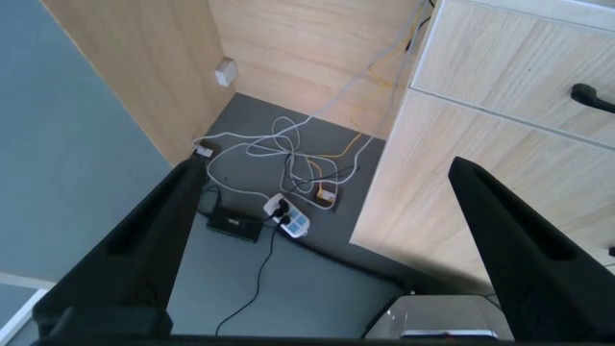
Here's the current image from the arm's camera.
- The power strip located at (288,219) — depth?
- Estimated at 107.0cm.
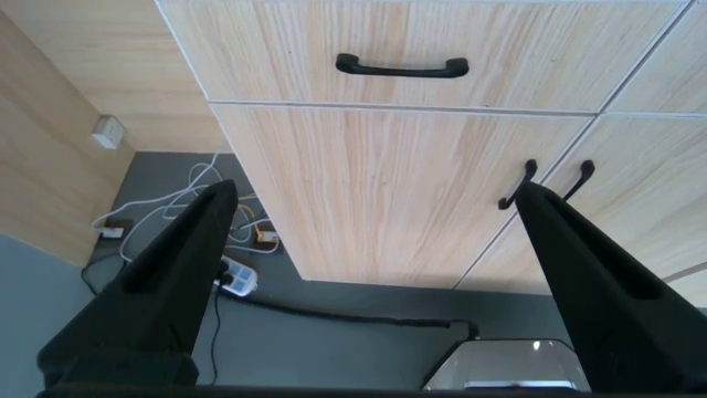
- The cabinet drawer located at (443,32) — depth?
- Estimated at 33.3cm.
